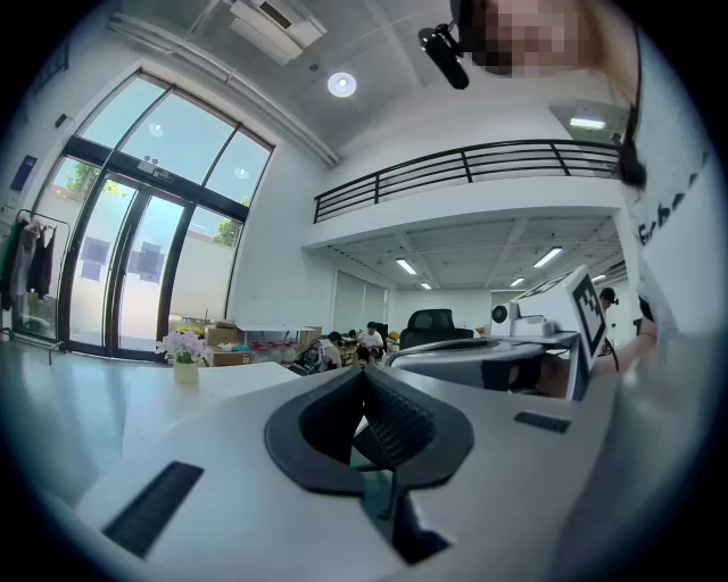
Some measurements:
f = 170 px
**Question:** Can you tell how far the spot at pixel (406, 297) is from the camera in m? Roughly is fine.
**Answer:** 5.7 m

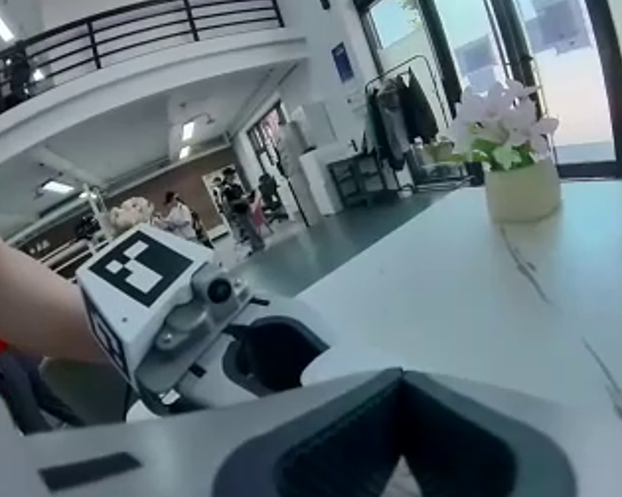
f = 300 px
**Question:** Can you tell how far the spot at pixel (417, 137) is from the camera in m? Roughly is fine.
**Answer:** 2.8 m

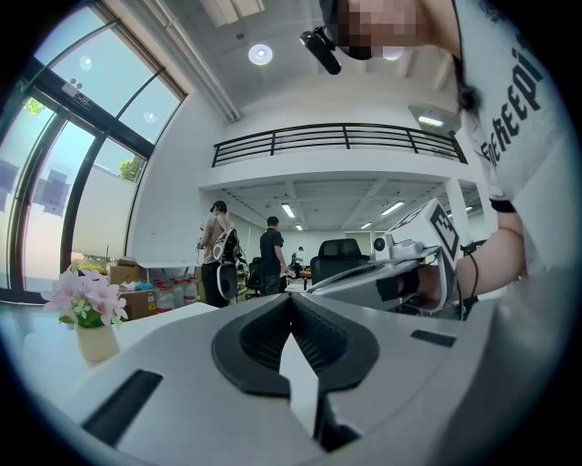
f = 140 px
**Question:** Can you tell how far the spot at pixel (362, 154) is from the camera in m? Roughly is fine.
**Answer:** 2.0 m

